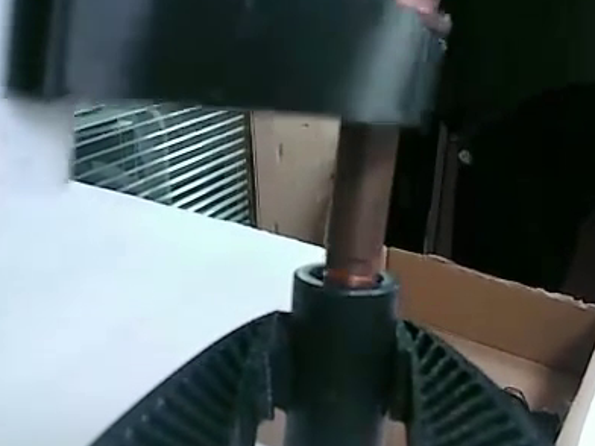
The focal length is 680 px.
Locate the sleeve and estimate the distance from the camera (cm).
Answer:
[339,393], 13.0 cm

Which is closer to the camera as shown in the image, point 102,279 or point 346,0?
point 346,0

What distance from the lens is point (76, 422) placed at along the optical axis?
0.372 metres

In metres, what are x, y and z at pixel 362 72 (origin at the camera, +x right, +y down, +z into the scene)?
(0.009, -0.021, 0.096)

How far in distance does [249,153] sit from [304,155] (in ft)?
0.502

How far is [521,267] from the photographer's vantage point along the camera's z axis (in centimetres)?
89.3

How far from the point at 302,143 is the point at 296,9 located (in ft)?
4.023

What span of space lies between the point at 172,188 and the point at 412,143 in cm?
77.9

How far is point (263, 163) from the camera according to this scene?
1201 mm

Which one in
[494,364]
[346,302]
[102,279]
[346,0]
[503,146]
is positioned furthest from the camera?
[503,146]

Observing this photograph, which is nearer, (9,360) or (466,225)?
(9,360)

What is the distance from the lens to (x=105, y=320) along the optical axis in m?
0.463

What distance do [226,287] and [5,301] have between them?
14.7 cm

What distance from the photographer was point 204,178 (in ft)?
3.632

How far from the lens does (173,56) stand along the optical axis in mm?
64

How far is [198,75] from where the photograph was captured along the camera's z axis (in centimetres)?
6.6

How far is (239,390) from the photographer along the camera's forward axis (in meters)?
0.110

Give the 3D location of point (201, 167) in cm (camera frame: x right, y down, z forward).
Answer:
(-15.1, -8.7, 110.0)
